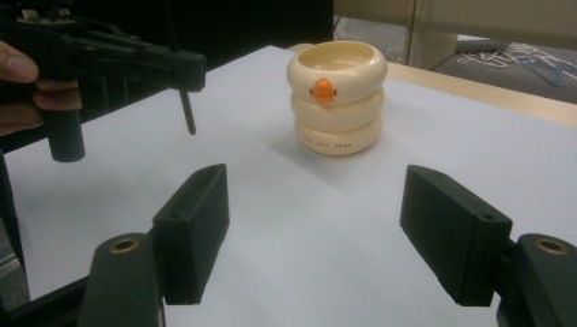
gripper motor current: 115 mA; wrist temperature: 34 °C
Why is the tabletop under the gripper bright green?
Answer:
The tabletop isn't green; it is white.
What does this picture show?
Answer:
A cream-coloured ringed cup or pot with an orange beak sits on a white surface in front of two dark gripper fingers, with a hand holding a black device at the left.
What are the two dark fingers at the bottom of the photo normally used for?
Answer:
Gripping and picking up objects
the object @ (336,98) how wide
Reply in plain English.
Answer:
The real width of the object @ (336,98) is roughly 0.094 m.
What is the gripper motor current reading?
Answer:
The gripper motor current is 115 mA.
